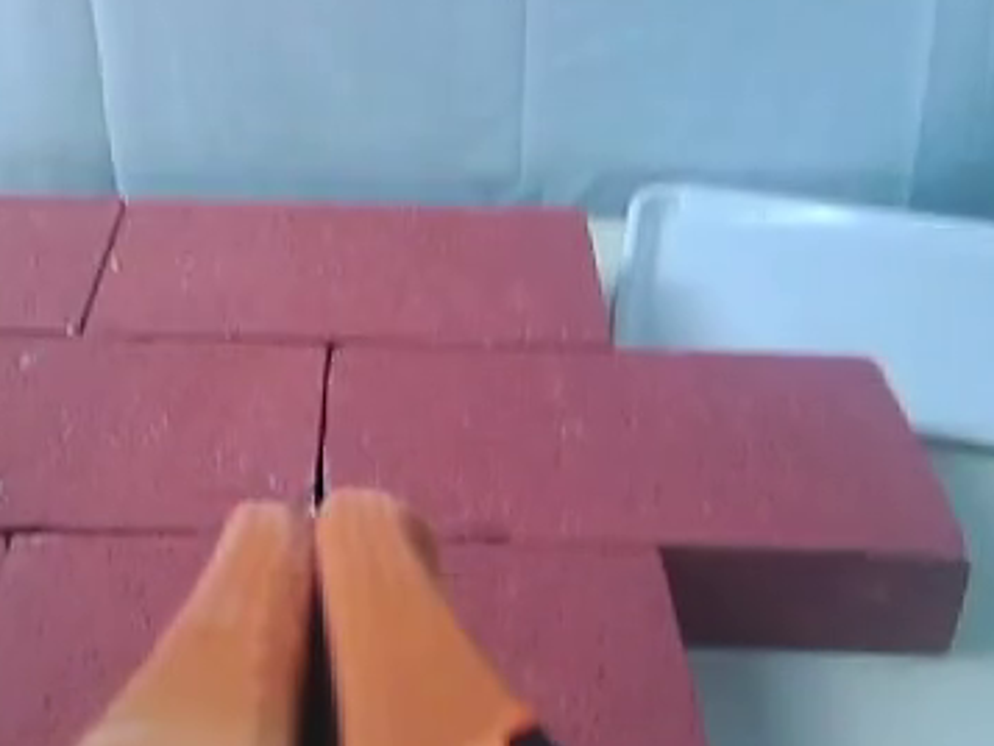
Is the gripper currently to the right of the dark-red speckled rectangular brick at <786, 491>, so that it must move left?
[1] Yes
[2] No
[2]

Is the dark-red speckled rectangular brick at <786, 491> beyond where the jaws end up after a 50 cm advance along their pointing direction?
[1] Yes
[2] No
[2]

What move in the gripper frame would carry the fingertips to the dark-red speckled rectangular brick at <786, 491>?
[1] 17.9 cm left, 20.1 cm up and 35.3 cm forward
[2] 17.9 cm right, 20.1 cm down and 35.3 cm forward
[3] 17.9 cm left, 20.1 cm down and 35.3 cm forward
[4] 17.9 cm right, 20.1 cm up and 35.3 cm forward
[2]

